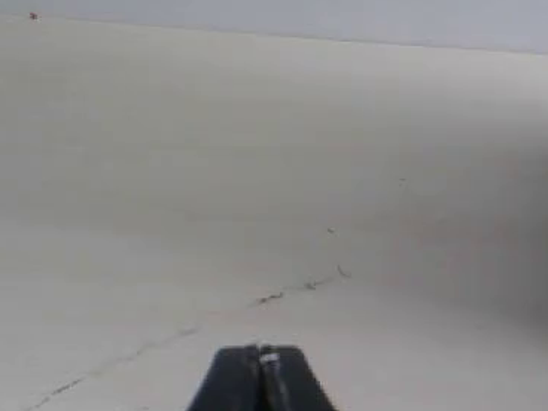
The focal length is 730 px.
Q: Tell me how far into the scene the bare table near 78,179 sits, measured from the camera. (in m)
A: approximately 0.457m
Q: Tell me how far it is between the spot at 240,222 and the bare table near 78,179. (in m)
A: approximately 0.109m
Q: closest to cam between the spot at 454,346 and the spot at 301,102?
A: the spot at 454,346
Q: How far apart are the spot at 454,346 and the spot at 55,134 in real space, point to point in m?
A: approximately 0.297m
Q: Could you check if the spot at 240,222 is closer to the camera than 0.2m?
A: no
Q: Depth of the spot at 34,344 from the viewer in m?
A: approximately 0.343m
